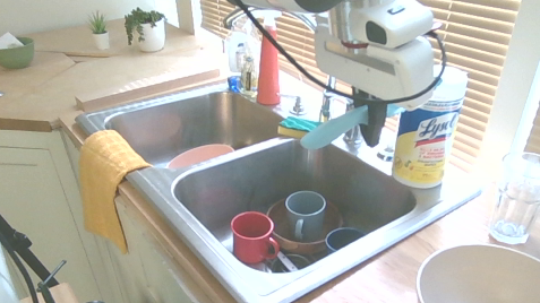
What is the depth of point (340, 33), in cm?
53.5
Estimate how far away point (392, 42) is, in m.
0.484
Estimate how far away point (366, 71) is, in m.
0.571
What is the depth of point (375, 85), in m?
0.569
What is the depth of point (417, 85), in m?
0.508
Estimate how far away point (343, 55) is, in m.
0.597
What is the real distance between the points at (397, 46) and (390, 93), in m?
0.075
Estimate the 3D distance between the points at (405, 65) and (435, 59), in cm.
4.0
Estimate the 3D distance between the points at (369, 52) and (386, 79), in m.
0.041
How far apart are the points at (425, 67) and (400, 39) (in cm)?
4.8
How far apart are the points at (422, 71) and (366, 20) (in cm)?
8.6
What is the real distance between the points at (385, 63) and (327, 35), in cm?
11.2
